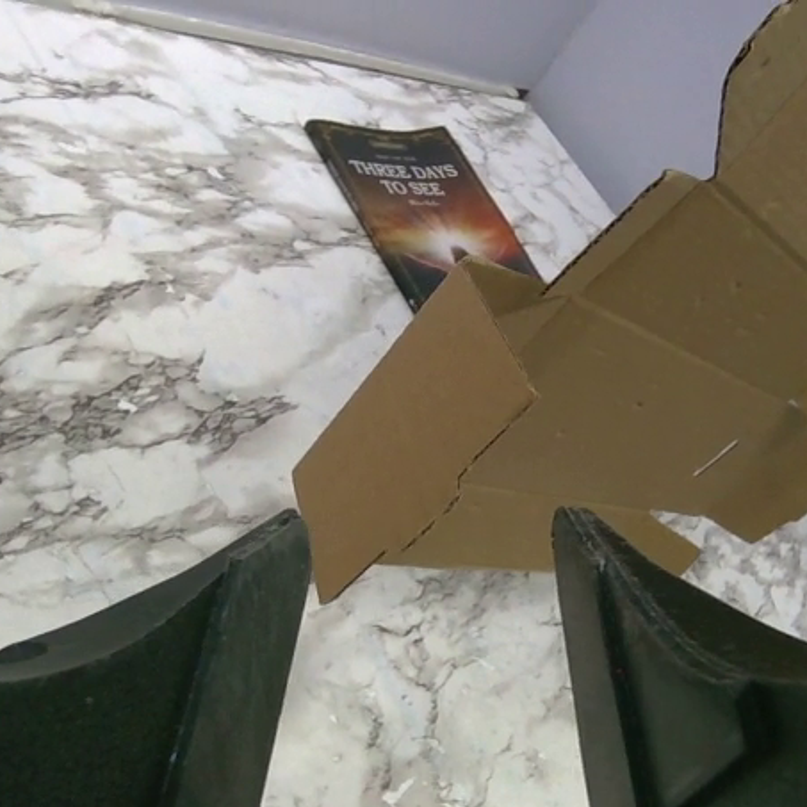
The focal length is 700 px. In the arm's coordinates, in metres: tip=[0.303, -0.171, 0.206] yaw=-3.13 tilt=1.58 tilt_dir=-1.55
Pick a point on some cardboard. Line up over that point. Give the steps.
Cardboard: pixel (704, 373)
Spot straight below the gripper: (174, 752)
Offset right in the picture: about 0.127 m
Offset up in the picture: about 0.119 m
Picture right, in the arm's axes = (cos(yaw), sin(yaw)) = (cos(-3.13), sin(-3.13)) = (-1.000, -0.012)
Picture up, in the arm's axes = (-sin(yaw), cos(yaw)) = (0.012, -1.000)
Move = offset right * picture right + offset up * picture up = 0.127 * (-1.000, -0.012) + 0.119 * (0.012, -1.000) = (-0.126, -0.121) m
Target = tip + move = (0.303, -0.171) + (-0.126, -0.121) = (0.177, -0.292) m
Distance to move = sqrt((-0.126)^2 + (-0.121)^2) = 0.175 m
Lined up before moving (within 0.02 m)? 0.175 >= 0.02, so no
